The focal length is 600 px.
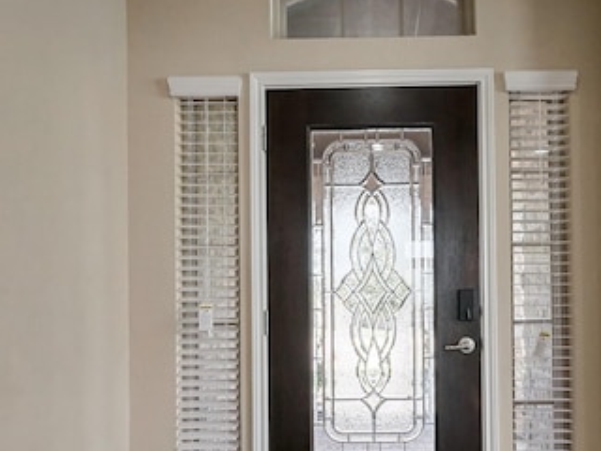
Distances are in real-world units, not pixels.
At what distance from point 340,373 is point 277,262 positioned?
1.85ft

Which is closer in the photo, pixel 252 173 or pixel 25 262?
pixel 25 262

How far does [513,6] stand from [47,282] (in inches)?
86.2

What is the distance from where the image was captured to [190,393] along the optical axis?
2.64 m

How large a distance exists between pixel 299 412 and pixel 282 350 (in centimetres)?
28

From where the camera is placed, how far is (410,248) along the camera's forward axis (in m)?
2.61

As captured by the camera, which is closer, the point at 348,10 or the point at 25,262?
the point at 25,262

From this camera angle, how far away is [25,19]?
2.02 m

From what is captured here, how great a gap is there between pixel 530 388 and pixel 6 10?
2376 mm

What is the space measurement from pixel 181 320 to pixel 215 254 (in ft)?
1.06

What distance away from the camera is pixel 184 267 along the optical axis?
272cm

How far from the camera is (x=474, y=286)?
2.54 m

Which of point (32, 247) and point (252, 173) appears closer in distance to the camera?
point (32, 247)

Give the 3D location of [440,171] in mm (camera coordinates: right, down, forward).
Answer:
(618, -232, 2606)

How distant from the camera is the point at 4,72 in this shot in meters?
1.91

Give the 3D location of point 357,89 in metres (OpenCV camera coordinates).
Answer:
(0.26, -0.60, 2.68)

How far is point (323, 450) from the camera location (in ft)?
8.42

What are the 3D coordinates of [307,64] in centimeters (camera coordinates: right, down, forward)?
(4, -70, 271)

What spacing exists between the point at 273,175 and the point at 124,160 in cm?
65

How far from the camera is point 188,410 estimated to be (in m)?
2.64

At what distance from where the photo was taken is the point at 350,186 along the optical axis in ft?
8.75
